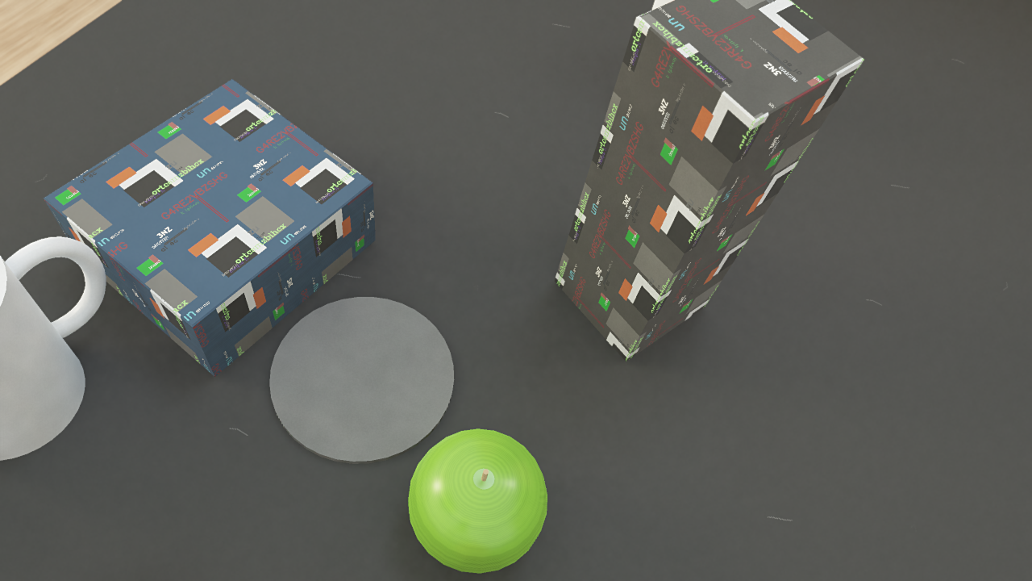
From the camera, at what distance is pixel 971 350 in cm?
52.4

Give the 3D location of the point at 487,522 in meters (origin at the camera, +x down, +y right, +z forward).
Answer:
(0.107, -0.013, 0.364)

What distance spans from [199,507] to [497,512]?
0.533ft

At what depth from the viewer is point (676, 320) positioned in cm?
49.2

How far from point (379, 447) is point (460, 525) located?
89 mm

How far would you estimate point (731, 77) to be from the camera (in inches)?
12.63

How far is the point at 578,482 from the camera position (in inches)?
17.41

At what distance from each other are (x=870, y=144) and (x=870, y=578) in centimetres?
33.9

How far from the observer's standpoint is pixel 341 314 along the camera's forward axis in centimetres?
47.5

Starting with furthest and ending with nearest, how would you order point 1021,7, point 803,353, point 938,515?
point 1021,7
point 803,353
point 938,515

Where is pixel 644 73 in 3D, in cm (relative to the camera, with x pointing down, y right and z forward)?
(-9.6, 5.7, 34.7)

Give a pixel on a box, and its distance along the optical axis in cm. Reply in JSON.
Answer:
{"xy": [694, 156], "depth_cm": 34.7}

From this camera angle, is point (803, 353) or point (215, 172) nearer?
point (215, 172)

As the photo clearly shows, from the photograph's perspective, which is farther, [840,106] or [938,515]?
[840,106]

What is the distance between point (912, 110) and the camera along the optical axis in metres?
0.644

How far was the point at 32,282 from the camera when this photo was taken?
0.464 m

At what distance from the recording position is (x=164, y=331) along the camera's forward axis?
45.4cm

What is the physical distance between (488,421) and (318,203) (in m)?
0.158
